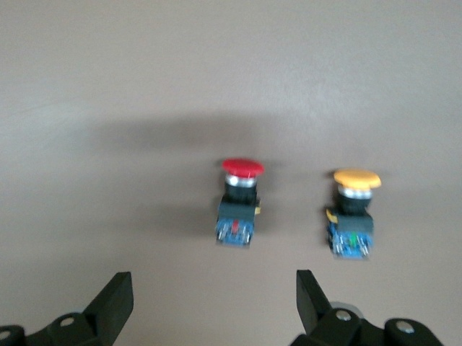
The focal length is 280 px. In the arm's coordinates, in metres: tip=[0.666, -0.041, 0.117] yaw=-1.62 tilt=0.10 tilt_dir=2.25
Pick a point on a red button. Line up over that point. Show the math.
Red button: pixel (238, 202)
Where the gripper would land: (227, 222)
Error right in the picture ≈ 0.010 m
Error up in the picture ≈ 0.017 m
Picture right, in the arm's axes = (cos(yaw), sin(yaw)) = (cos(-1.62), sin(-1.62)) = (-0.049, -0.999)
Picture up, in the arm's axes = (-sin(yaw), cos(yaw)) = (0.999, -0.049)
Move = error right × picture right + error up × picture up = 0.010 × (-0.049, -0.999) + 0.017 × (0.999, -0.049) = (0.016, -0.011) m
Goal = tip + move = (0.666, -0.041) + (0.016, -0.011) = (0.682, -0.052) m
Length of the move = √(0.016² + (-0.011)²) = 0.019 m
Lined up before the move (within 0.02 m)? 0.019 < 0.02, so yes
